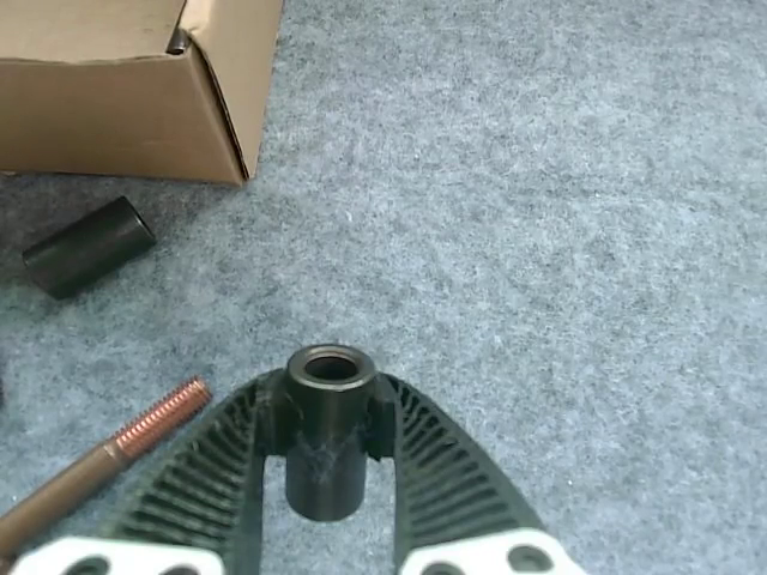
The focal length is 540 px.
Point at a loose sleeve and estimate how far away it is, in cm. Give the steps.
Position in the image: (88, 247)
Edges: (72, 223), (103, 275)
Apparent size = sqrt((103 - 72)^2 + (275 - 223)^2) = 61 px
Real size ≈ 1.8 cm
Depth = focal length * real size / apparent size = 540 * 1.8 / 61 = 15.9 cm
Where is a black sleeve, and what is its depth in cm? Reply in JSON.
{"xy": [327, 419], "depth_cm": 10.6}
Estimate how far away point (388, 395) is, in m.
0.112
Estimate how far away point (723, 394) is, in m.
0.163
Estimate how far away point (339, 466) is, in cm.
11.0
